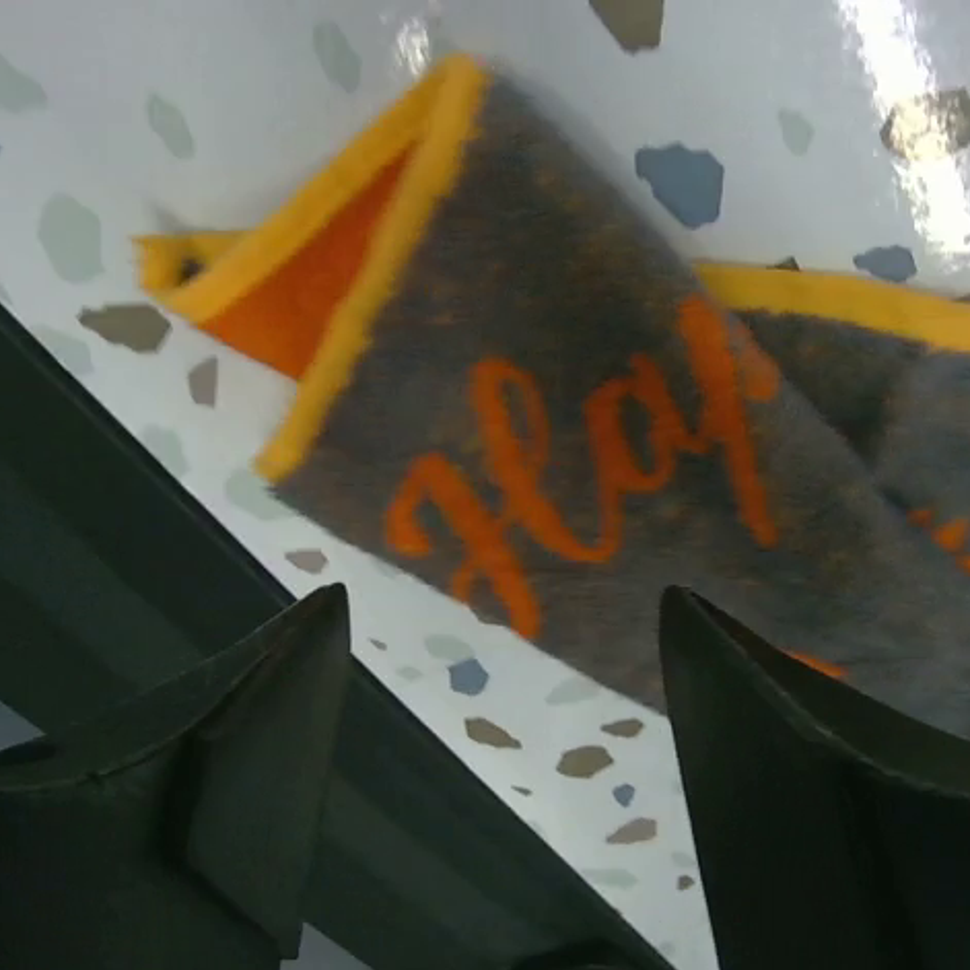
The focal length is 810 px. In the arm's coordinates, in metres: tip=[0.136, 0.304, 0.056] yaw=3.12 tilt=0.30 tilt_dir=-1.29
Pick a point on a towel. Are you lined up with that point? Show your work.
Towel: pixel (561, 421)
Where the gripper would land: (518, 502)
Gap right in the image ≈ 0.009 m
Gap up in the image ≈ 0.020 m
Image right, in the arm's axes = (cos(yaw), sin(yaw)) = (cos(3.12), sin(3.12)) = (-1.000, 0.022)
Image up, in the arm's axes = (-sin(yaw), cos(yaw)) = (-0.022, -1.000)
Move = gap right * image right + gap up * image up = 0.009 * (-1.000, 0.022) + 0.020 * (-0.022, -1.000) = (-0.009, -0.020) m
Goal = tip + move = (0.136, 0.304) + (-0.009, -0.020) = (0.127, 0.284) m
Length of the move = sqrt((-0.009)^2 + (-0.020)^2) = 0.022 m
Lined up (within 0.02 m)? 0.022 >= 0.02, so no
